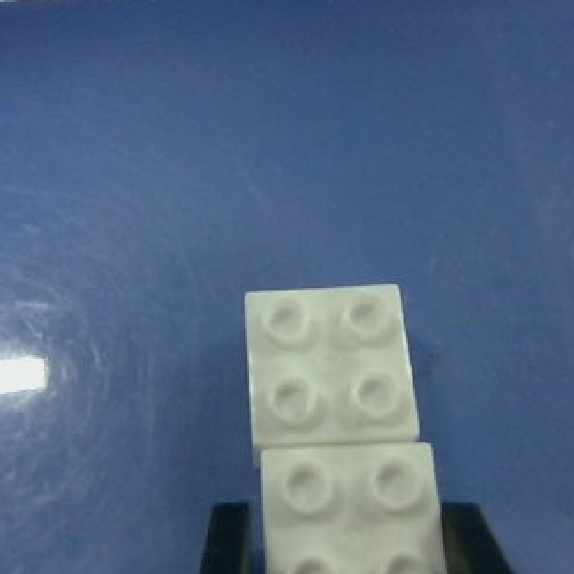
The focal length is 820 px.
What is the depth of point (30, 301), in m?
0.185
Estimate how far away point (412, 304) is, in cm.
18.7
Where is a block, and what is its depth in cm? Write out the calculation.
Pixel: (354, 523)
Endpoints: (265, 545), (440, 535)
Size in pixels = sqrt((440 - 265)**2 + (545 - 535)**2) = 175 px
Actual size ~ 3.1 cm
Depth = focal length * actual size / size in pixels = 820 * 3.1 / 175 = 14.5 cm
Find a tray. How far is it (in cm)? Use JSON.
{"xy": [90, 94], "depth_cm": 21.3}
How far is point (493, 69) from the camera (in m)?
0.219
